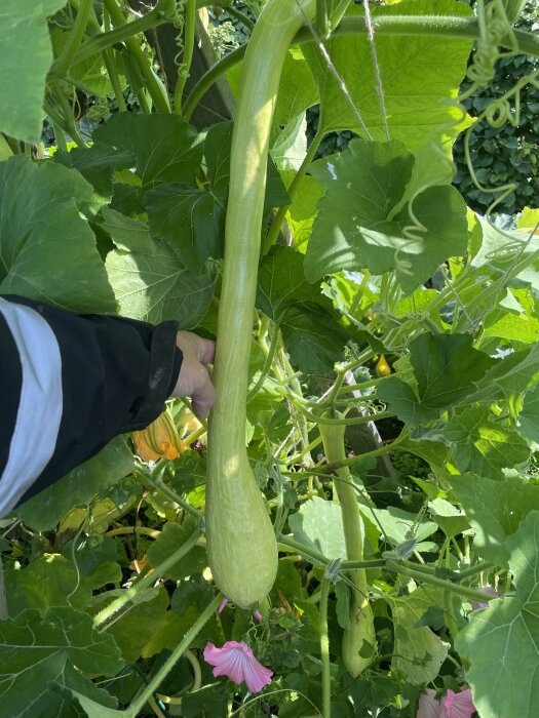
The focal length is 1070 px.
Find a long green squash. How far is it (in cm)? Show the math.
Pixel: (353, 553)
Edges: (337, 424), (363, 670)
Size in pixels = √((363 - 337)² + (670 - 424)²) = 247 px
Actual size ≈ 36.7 cm
Distance from the camera = focal length · actual size / size in pixels = 1070 · 36.7 / 247 = 159.0 cm
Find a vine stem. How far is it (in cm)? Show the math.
Pixel: (292, 192)
Edges: (263, 253), (320, 131)
Size in pixels = √((320 - 263)² + (253 - 131)²) = 135 px
Actual size ≈ 16.9 cm
Distance from the camera = focal length · actual size / size in pixels = 1070 · 16.9 / 135 = 133.9 cm
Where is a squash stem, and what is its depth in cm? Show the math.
Pixel: (439, 583)
Edges: (387, 564), (490, 600)
Size in pixels = √((490 - 387)² + (600 - 564)²) = 109 px
Actual size ≈ 12.9 cm
Distance from the camera = focal length · actual size / size in pixels = 1070 · 12.9 / 109 = 126.6 cm
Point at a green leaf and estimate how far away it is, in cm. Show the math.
Pixel: (381, 217)
Edges: (321, 199), (465, 246)
Size in pixels = √((465 - 321)² + (246 - 199)²) = 151 px
Actual size ≈ 16.7 cm
Distance from the camera = focal length · actual size / size in pixels = 1070 · 16.7 / 151 = 118.3 cm
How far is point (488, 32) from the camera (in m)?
1.034
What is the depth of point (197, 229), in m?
1.273
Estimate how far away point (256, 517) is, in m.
1.240
